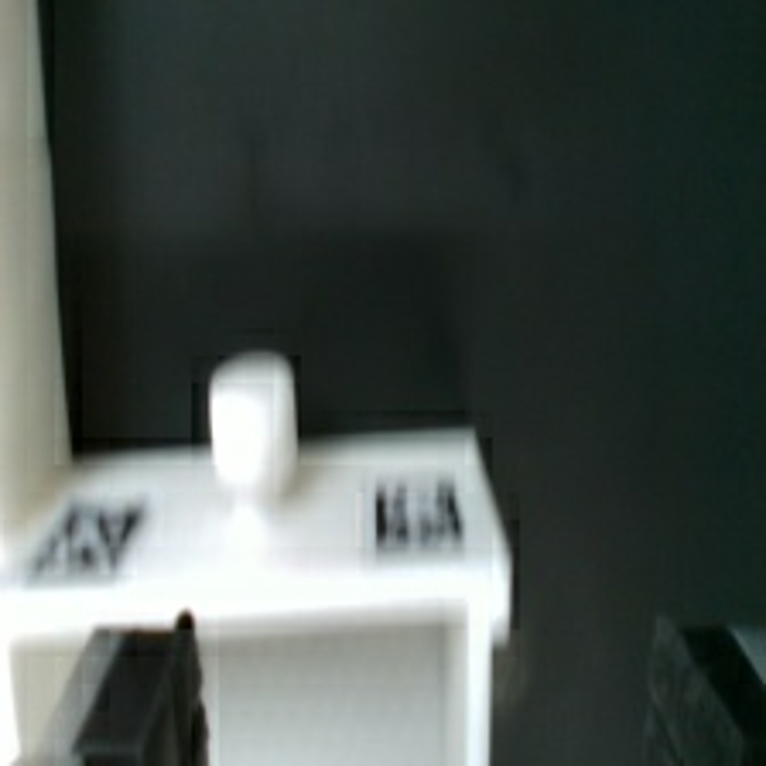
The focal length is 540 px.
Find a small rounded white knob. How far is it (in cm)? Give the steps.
Location: (251, 429)
Edges: (210, 425), (295, 425)
Apparent span = 295 - 210 = 85 px
Physical span: about 1.9 cm
Depth = focal length * physical span / apparent span = 540 * 1.9 / 85 = 12.1 cm
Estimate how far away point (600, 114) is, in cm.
13.8
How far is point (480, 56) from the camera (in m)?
0.135
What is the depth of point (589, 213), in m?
0.143
